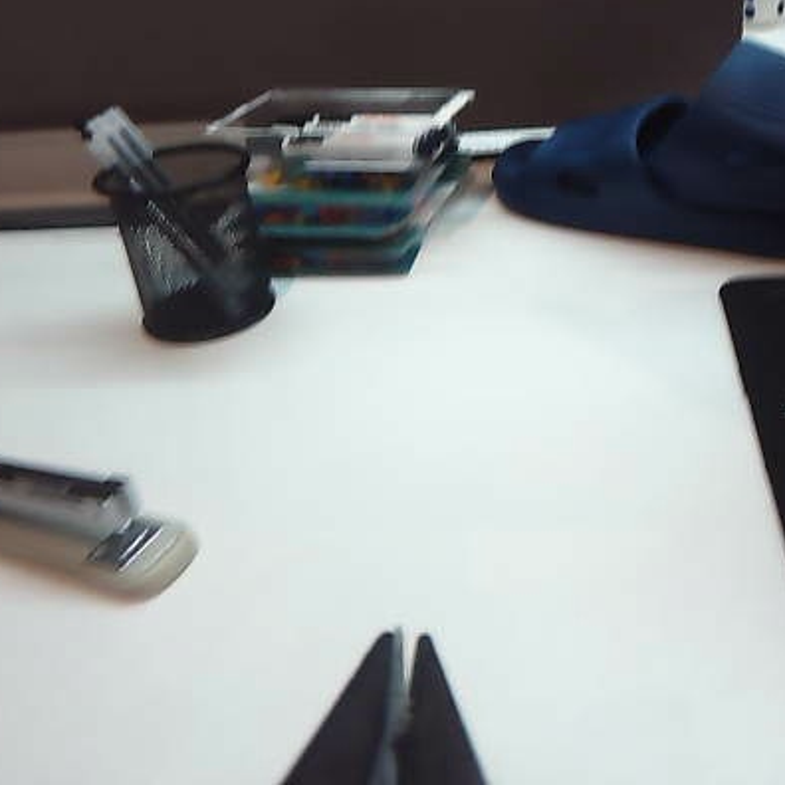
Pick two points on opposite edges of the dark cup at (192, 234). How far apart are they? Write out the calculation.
Real span ≈ 12.4 cm
Edges: (162, 149), (228, 334)
Span in pixels = √((228 − 162)² + (334 − 149)²) = 196 px
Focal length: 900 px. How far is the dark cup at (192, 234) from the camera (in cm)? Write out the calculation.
Distance = focal length × real span / span in pixels = 900 × 12.4 / 196 = 56.9 cm
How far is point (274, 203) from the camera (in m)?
0.633
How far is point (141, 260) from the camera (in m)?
0.539
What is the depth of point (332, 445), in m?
0.446
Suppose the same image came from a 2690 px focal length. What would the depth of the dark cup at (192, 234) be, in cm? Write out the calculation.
Distance = focal length × real span / span in pixels = 2690 × 12.4 / 196 = 170.2 cm
